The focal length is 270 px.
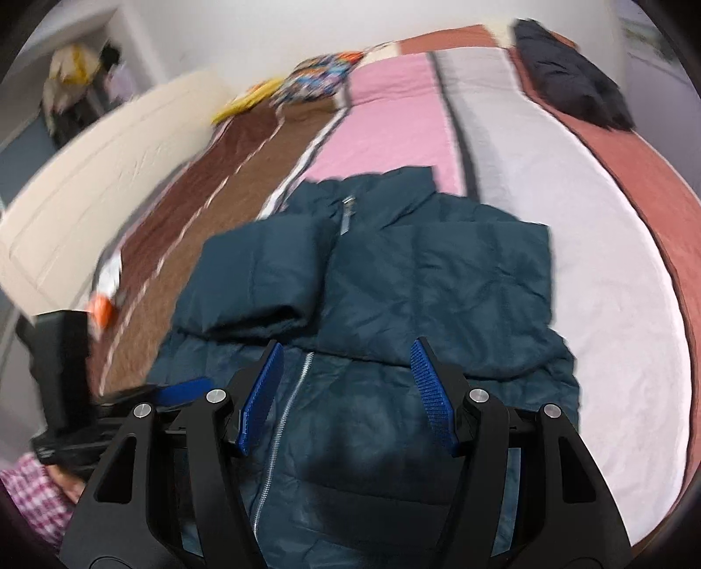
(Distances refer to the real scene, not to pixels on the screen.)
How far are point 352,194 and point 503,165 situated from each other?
27.9 cm

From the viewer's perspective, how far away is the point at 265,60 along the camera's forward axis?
1.08 meters

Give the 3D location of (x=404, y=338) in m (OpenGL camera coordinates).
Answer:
(0.054, -0.055, -0.247)

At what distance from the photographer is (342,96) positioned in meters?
0.87

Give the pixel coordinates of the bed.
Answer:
[592,263]

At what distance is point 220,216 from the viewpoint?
587mm

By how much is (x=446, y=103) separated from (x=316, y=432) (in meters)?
0.89

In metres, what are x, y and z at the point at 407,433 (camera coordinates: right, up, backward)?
(0.049, -0.127, -0.192)

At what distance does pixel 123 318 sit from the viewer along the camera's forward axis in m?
0.47

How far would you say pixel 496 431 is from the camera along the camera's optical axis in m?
0.06

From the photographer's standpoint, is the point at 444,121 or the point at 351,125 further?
the point at 351,125

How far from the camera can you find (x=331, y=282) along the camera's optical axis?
314 mm

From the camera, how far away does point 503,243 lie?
0.27m

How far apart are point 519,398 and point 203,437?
232 mm

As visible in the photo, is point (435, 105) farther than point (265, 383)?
Yes

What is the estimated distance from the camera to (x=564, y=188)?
312 mm

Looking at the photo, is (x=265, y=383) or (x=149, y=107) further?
(x=149, y=107)
